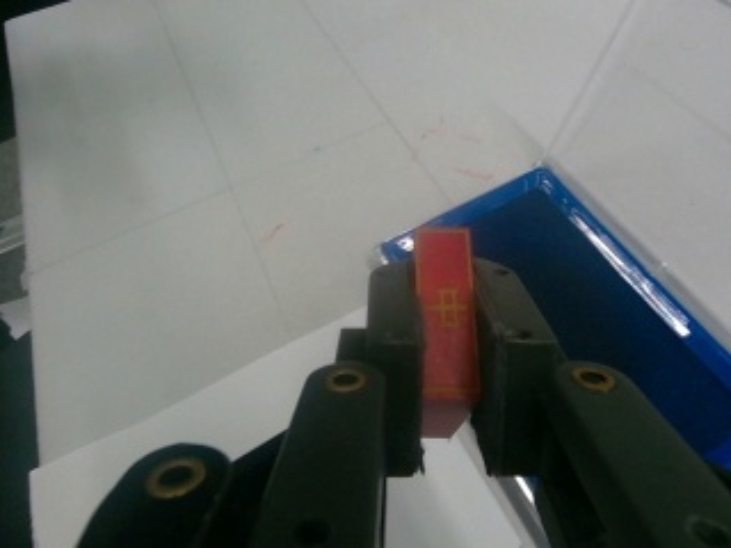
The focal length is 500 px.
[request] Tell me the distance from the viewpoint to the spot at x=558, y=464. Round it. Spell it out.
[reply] seven centimetres
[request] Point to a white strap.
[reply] white strap not found
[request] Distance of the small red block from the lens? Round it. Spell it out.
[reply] nine centimetres
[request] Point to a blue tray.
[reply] x=606, y=309
